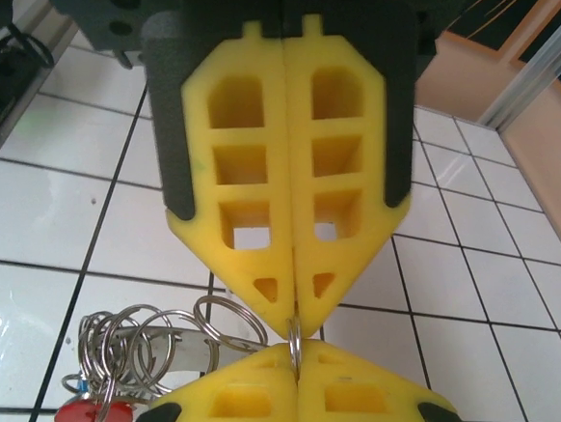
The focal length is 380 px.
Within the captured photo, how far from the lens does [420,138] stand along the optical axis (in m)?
0.599

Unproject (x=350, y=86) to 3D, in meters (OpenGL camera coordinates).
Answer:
(0.014, 0.025, -0.078)

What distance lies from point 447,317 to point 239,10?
1.286 feet

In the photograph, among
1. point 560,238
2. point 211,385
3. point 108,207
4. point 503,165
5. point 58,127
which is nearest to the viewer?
point 211,385

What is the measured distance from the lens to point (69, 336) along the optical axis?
267mm

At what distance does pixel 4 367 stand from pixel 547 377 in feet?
1.570

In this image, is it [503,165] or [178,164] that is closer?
[178,164]

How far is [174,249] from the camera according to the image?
337 millimetres

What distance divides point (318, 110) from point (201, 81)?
1.08 inches

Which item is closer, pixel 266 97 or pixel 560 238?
pixel 266 97

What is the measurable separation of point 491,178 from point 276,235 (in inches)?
24.26

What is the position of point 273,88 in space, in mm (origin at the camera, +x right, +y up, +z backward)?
(-1, 23, -73)

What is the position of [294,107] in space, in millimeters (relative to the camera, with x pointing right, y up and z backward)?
(3, 20, -75)

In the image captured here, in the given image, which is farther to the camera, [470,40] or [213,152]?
[470,40]

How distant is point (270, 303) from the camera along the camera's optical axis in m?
0.081

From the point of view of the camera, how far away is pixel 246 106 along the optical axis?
8.2 centimetres

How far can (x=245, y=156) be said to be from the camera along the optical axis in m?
0.080

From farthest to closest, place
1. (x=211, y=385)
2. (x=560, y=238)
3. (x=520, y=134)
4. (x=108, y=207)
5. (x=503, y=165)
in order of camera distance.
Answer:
(x=520, y=134)
(x=503, y=165)
(x=560, y=238)
(x=108, y=207)
(x=211, y=385)

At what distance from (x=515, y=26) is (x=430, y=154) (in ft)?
0.902

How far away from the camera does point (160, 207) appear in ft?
1.182

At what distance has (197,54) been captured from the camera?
0.236 feet

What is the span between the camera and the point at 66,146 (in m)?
0.371
